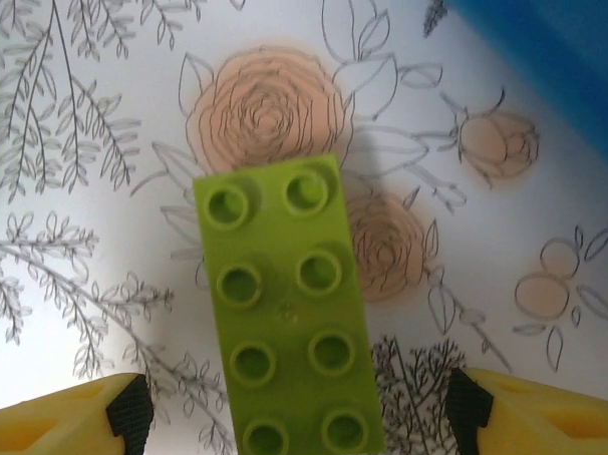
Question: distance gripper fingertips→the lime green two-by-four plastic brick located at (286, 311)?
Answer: About 1.0 in from the lime green two-by-four plastic brick located at (286, 311).

